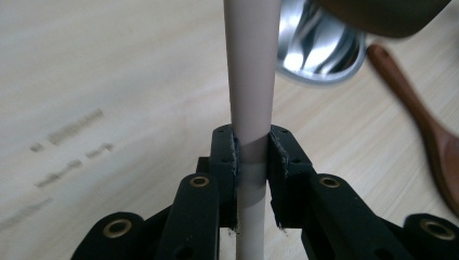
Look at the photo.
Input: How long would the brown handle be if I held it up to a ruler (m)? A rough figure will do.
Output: 0.10 m
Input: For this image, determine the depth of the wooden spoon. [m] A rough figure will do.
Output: 0.23 m
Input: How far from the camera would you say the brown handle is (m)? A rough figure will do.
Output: 0.25 m
